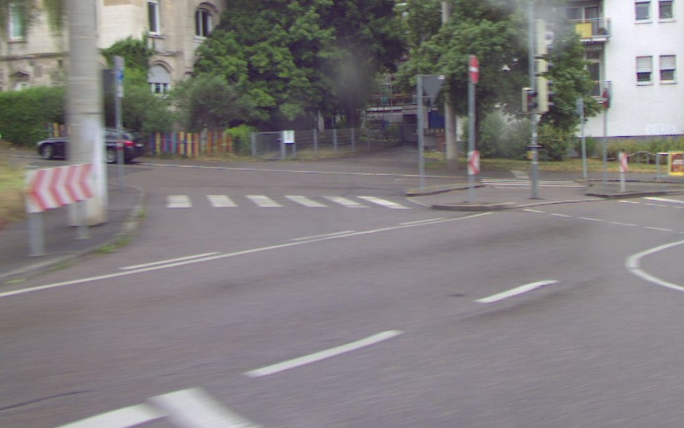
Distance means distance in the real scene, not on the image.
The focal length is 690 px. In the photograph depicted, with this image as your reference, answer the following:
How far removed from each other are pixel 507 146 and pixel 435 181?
20.3 metres

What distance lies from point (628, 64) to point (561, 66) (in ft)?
40.8

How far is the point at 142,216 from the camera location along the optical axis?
11.2 m

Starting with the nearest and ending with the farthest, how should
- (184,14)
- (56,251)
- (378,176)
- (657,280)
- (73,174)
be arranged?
(657,280)
(56,251)
(73,174)
(378,176)
(184,14)

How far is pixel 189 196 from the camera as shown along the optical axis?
585 inches

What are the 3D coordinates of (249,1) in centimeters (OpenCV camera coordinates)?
(-572, -1261, 4122)

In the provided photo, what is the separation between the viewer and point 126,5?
36406mm

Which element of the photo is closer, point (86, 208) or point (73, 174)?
point (73, 174)

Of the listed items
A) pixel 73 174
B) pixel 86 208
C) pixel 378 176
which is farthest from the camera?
pixel 378 176

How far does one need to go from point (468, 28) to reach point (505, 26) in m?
1.39

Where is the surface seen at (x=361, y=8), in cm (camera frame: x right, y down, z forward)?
(122, -1278, 4358)

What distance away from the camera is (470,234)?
392 inches

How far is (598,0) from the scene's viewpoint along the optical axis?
40218mm

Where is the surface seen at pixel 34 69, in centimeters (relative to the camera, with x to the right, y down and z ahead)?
(-1746, -783, 3743)

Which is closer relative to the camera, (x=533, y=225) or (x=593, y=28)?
(x=533, y=225)

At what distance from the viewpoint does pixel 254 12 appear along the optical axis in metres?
41.4

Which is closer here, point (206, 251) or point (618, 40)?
point (206, 251)

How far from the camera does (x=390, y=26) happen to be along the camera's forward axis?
43586 mm

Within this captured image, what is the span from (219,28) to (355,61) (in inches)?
499

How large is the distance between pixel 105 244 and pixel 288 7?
34.5 metres

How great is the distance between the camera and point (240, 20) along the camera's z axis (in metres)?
41.4

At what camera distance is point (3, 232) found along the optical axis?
8.32m

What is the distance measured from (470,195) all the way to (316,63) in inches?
1125
